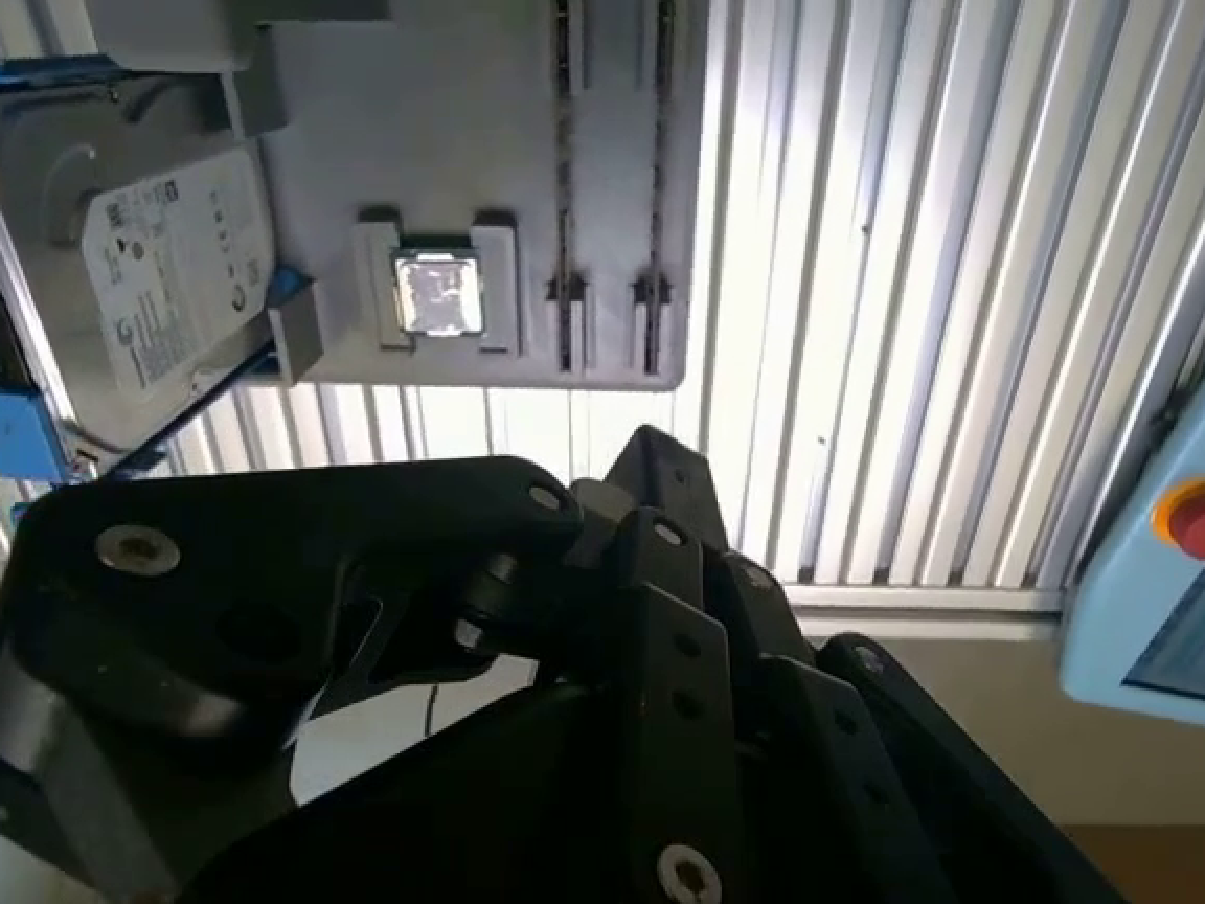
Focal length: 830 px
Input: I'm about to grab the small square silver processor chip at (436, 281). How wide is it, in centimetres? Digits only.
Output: 3.5
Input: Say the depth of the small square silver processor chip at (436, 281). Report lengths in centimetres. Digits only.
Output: 33.6
